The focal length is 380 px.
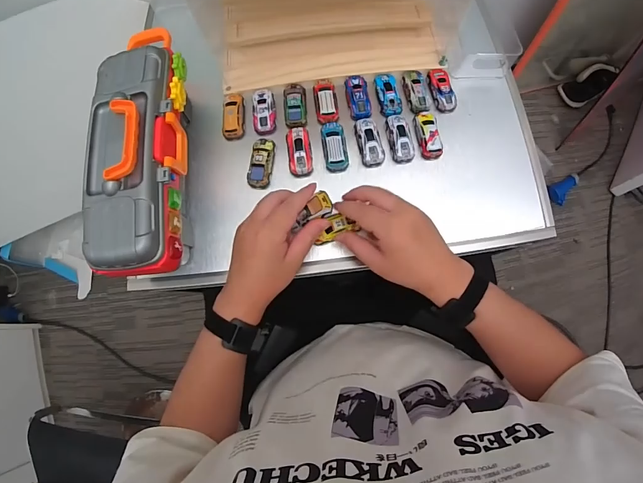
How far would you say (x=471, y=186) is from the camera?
0.48 meters

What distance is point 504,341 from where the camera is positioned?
36.2 centimetres

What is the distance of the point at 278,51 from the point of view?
0.51 meters

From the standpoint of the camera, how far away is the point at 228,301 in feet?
1.38

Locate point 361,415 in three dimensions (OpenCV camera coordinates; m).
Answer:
(0.030, 0.140, 0.285)

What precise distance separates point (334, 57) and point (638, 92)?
1.69 metres

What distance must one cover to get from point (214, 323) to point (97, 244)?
6.23 inches

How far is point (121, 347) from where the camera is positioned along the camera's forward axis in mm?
1190

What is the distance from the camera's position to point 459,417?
0.25 meters

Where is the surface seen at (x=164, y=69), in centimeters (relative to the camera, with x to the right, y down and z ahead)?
(-19.1, -20.0, 39.5)

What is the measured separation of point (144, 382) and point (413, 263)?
1.11 metres

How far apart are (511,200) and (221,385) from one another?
43.2 centimetres

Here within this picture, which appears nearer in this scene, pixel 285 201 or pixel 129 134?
pixel 129 134

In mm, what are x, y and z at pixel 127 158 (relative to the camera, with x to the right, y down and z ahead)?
(-204, -82, 356)

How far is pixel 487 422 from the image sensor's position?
0.24 m

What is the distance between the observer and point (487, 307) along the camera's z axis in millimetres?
379

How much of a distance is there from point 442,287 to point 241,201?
0.27m

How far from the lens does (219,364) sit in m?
0.40

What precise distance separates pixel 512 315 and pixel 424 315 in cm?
10.6
